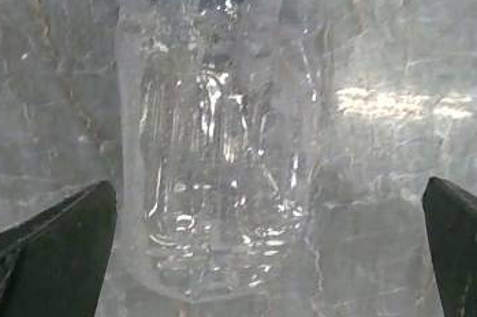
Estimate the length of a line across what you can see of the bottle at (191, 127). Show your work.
Actual size ≈ 8.1 cm
Opposite edges: (122, 127), (316, 127)
Size in the image = 316 − 122 = 194 px
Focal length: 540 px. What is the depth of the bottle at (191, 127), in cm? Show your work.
Depth = focal length × actual size ÷ size in the image = 540 × 8.1 ÷ 194 = 22.5 cm
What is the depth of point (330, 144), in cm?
23.2
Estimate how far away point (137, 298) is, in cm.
24.8
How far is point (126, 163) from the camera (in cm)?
22.7
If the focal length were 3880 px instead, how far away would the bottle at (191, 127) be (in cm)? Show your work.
Depth = focal length × actual size ÷ size in the image = 3880 × 8.1 ÷ 194 = 162.0 cm
